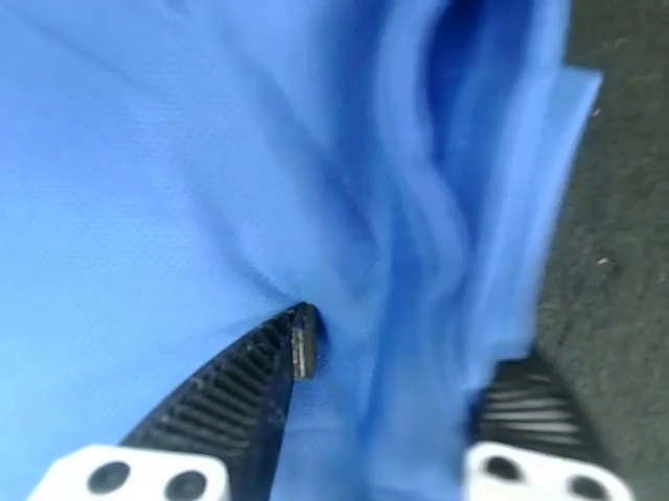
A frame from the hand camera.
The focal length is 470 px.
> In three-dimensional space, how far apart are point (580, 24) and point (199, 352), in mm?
118
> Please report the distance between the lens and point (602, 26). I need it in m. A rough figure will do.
0.10
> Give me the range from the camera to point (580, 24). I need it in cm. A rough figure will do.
10
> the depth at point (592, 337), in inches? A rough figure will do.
5
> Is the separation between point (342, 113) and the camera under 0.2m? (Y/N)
Y
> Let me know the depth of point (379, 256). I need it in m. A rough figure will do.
0.12
